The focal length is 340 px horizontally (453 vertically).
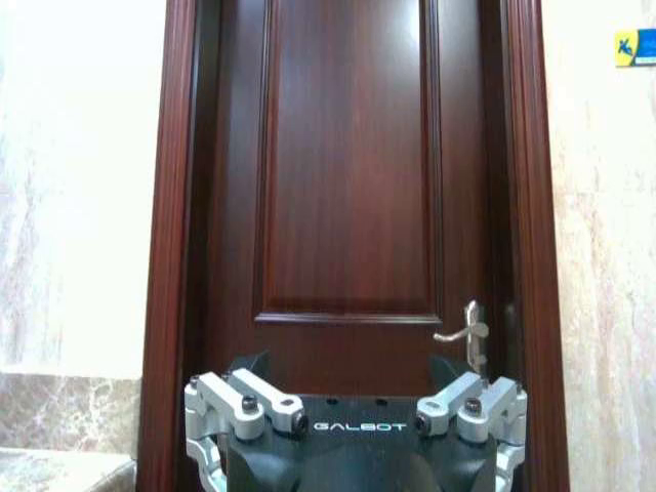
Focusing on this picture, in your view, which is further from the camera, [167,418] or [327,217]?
[327,217]

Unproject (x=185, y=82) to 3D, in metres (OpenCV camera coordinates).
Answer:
(-0.342, -0.290, 0.768)

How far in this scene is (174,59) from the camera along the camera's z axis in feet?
2.532

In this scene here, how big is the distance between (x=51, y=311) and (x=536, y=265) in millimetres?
1027

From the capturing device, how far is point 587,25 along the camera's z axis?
2.333 ft

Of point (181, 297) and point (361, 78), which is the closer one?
point (181, 297)

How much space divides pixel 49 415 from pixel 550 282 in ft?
3.393

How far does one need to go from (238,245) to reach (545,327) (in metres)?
0.681

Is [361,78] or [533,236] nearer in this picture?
[533,236]

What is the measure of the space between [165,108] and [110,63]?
0.175 meters

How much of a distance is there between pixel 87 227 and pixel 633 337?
115.4 cm

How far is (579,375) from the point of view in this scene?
64.3cm

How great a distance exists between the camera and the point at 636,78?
701mm

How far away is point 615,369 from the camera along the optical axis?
640 millimetres

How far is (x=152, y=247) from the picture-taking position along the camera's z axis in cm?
71.7

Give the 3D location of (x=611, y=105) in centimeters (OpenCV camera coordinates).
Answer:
(59.1, -22.8, 70.0)

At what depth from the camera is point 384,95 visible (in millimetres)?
846

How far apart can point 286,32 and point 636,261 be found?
0.887 metres

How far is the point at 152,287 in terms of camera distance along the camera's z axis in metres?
0.707

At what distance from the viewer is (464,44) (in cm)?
84.3

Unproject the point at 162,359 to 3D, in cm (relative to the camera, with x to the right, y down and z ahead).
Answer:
(-35.2, 17.2, 68.5)
